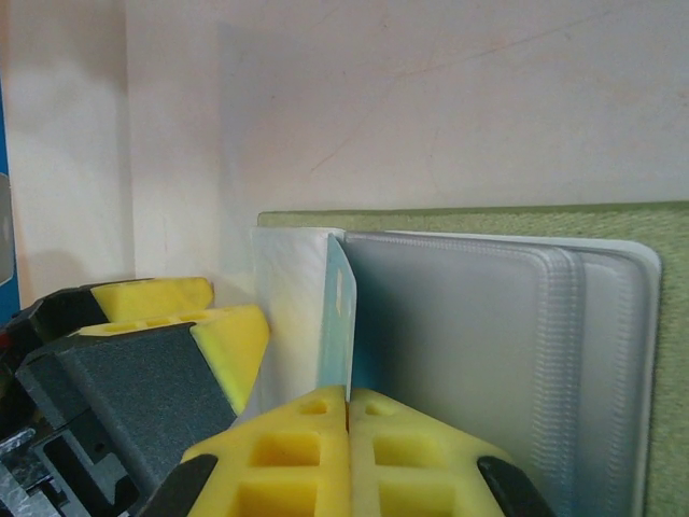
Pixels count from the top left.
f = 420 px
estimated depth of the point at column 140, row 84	438 mm
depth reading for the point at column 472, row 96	89 mm
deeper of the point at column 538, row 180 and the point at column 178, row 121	the point at column 178, row 121
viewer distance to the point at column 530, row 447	74 mm
